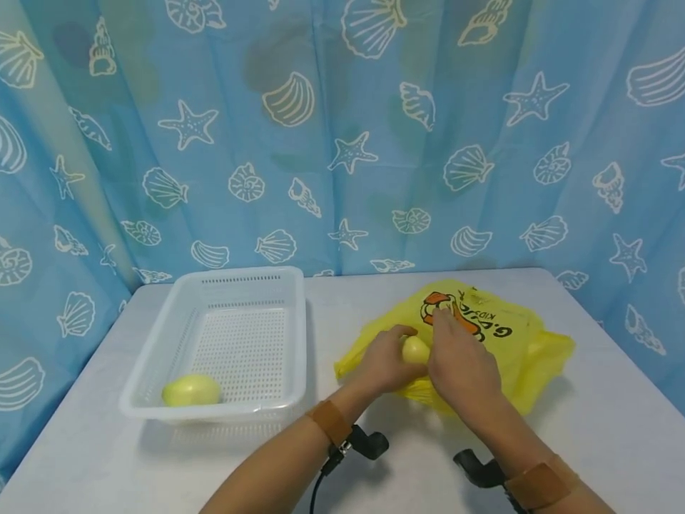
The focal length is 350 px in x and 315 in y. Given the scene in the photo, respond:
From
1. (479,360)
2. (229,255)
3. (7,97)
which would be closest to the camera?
(479,360)

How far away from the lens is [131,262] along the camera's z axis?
813mm

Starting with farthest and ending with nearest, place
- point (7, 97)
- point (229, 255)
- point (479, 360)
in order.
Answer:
1. point (229, 255)
2. point (7, 97)
3. point (479, 360)

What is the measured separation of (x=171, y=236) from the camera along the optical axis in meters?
0.77

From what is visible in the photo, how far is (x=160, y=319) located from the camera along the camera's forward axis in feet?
2.02

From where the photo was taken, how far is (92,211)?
0.72 m

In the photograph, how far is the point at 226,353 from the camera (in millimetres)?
662

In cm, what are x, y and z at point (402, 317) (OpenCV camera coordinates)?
(10.2, 11.5, 62.0)

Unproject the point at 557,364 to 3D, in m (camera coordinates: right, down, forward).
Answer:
(0.318, 0.177, 0.559)

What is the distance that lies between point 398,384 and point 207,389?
0.968 ft

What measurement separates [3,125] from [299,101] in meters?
0.46

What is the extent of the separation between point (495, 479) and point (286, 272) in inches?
19.74

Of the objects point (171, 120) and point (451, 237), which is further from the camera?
point (451, 237)

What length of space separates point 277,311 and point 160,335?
0.24m

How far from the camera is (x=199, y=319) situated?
718 mm

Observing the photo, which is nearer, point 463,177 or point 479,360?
point 479,360

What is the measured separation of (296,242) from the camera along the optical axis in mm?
811

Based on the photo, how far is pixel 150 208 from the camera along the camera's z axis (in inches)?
28.54

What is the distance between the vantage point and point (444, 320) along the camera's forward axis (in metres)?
0.50

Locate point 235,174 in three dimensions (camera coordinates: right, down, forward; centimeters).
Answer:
(-21.5, -18.2, 69.0)

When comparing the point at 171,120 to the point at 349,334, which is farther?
the point at 349,334

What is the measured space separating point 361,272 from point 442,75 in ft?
1.58

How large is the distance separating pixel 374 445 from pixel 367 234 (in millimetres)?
481
